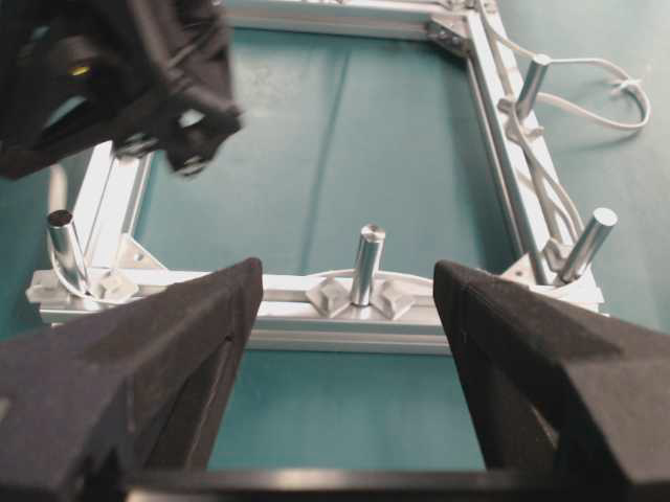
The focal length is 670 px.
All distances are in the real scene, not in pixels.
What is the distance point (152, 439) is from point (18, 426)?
1.44 inches

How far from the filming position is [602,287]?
1.396 feet

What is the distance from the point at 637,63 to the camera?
611mm

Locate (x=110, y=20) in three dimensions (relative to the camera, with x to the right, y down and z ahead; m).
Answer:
(-0.072, -0.077, 0.226)

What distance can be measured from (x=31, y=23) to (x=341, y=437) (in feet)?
0.773

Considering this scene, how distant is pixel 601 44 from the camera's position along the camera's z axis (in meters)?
0.627

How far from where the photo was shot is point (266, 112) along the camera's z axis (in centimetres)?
51.3

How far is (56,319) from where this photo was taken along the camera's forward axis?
34.8 centimetres

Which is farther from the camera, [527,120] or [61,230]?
[527,120]

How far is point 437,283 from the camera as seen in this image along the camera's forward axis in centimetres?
16.6

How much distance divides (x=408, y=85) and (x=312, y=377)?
291 mm

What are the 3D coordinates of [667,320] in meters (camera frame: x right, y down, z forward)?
(0.214, 0.046, 0.413)

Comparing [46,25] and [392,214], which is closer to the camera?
[46,25]

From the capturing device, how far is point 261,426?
34.2 cm

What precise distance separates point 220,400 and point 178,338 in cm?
3.2

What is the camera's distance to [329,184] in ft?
1.530

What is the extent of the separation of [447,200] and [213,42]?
0.809ft

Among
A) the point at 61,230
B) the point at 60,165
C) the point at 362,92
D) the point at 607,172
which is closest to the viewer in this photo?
the point at 61,230

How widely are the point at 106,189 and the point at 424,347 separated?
21.6 centimetres

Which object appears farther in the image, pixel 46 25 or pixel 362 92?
pixel 362 92

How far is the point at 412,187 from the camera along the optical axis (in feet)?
1.547

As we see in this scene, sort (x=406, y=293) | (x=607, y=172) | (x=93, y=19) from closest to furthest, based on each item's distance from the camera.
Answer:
(x=93, y=19)
(x=406, y=293)
(x=607, y=172)

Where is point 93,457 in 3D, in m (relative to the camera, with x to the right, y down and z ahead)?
(-0.030, 0.028, 0.087)
